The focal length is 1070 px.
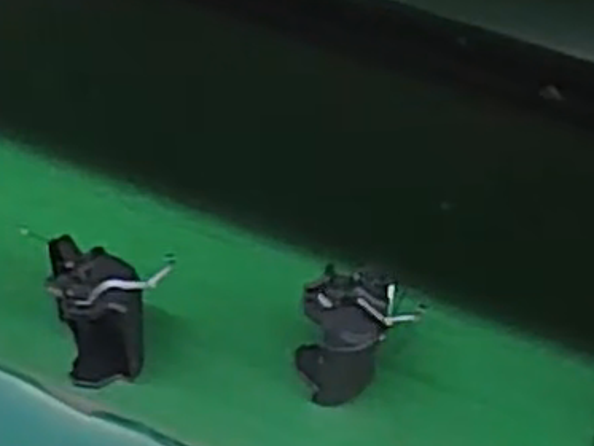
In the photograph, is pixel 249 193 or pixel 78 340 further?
pixel 249 193

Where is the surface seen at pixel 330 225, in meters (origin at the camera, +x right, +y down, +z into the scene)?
(0.024, 0.002, 0.764)

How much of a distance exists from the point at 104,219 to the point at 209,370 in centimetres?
10.9

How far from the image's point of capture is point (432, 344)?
1.841ft

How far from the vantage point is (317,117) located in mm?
752

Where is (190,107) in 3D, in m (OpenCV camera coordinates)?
(-0.075, -0.080, 0.752)

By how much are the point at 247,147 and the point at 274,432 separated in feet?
0.92

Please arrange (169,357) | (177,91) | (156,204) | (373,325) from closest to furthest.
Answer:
1. (373,325)
2. (169,357)
3. (156,204)
4. (177,91)

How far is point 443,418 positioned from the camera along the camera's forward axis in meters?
0.53

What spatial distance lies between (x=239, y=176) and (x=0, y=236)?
215 mm

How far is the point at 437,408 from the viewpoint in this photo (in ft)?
1.75

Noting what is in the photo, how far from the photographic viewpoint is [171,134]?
756 millimetres

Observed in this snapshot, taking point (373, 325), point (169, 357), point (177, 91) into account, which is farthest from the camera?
point (177, 91)

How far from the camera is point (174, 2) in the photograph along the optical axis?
28.98 inches

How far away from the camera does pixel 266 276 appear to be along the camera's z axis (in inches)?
22.87

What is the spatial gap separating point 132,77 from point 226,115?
7.1cm

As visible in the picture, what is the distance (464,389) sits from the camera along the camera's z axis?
1.781ft

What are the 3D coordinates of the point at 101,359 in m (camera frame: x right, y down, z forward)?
(-0.100, 0.070, 0.544)

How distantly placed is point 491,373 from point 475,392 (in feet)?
0.05

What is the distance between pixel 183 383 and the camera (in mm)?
541

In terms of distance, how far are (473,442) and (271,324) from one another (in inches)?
4.77

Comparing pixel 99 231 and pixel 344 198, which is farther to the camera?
pixel 344 198

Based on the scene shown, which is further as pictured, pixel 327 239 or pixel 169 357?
pixel 327 239
